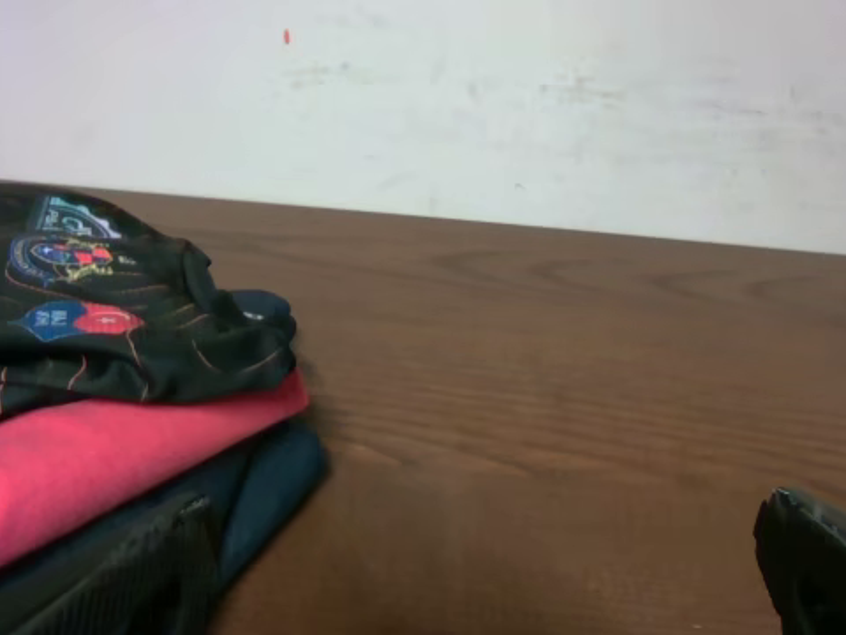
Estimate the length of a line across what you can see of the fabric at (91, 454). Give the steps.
True span ≈ 3.9 cm
Opposite edges: (66, 405), (117, 503)
Span in pixels = √((117 − 66)² + (503 − 405)²) = 110 px
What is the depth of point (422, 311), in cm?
45.5
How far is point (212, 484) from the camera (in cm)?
23.5
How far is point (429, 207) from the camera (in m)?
0.609
